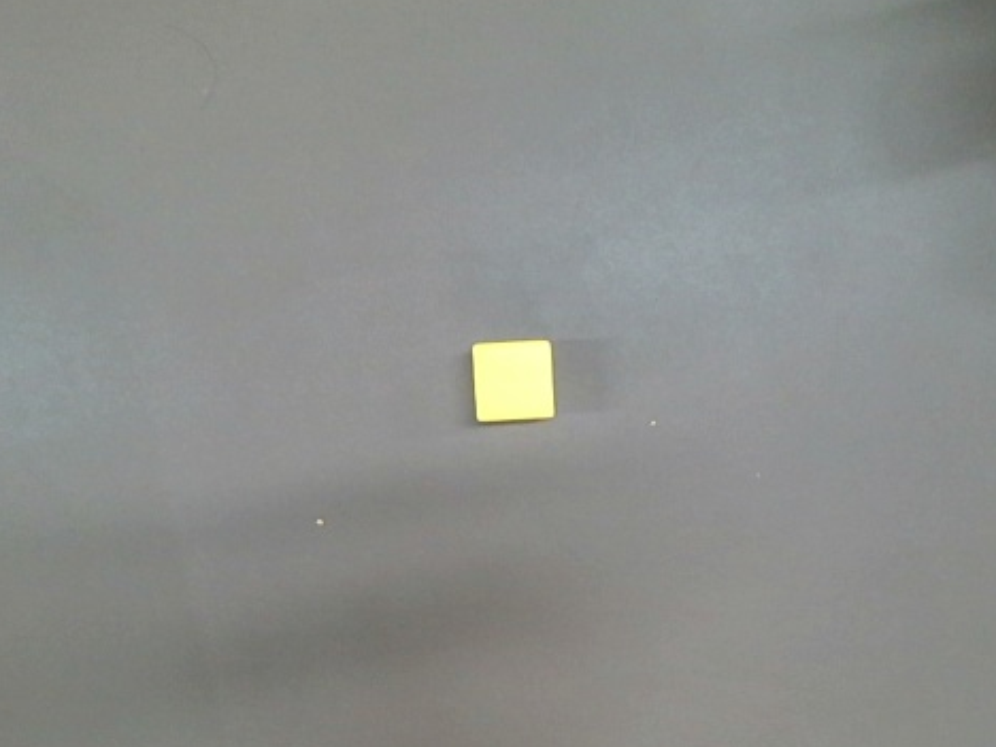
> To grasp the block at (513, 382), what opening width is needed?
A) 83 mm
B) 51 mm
B) 51 mm
